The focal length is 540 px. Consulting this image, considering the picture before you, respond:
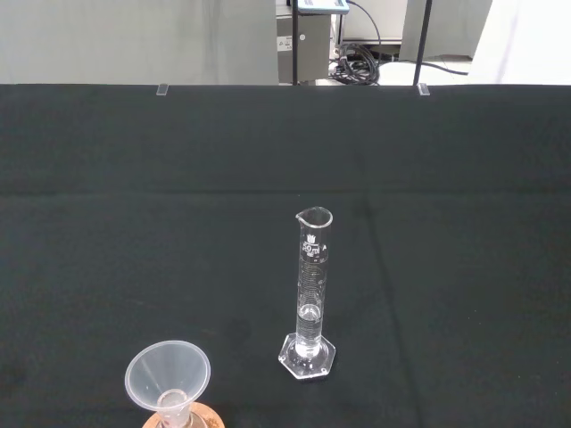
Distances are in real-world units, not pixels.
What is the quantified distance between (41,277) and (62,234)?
0.077 m

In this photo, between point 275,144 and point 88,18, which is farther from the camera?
point 88,18

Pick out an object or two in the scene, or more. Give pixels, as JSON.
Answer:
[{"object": "tall clear glass graduated cylinder", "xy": [310, 293]}, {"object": "clear plastic funnel", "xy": [168, 380]}]

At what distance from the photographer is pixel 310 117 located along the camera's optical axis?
3.177 feet

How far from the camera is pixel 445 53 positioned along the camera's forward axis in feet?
8.720

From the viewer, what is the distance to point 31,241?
71.5cm

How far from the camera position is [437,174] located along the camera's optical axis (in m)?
0.845

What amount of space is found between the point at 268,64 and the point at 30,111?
55.3 centimetres

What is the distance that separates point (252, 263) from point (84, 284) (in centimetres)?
20.4

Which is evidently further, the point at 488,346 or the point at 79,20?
the point at 79,20

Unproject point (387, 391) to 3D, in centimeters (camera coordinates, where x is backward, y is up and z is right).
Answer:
(-55.9, -18.1, 10.2)

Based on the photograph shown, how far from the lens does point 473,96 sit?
3.391 ft

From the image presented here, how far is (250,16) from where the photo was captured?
121.9cm

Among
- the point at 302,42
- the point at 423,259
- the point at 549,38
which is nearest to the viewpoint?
the point at 423,259

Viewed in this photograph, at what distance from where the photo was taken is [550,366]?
23.12 inches

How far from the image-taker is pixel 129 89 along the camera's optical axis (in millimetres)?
1028

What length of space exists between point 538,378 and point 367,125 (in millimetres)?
514

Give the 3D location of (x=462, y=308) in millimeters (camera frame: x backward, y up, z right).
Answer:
(-645, -110, 205)
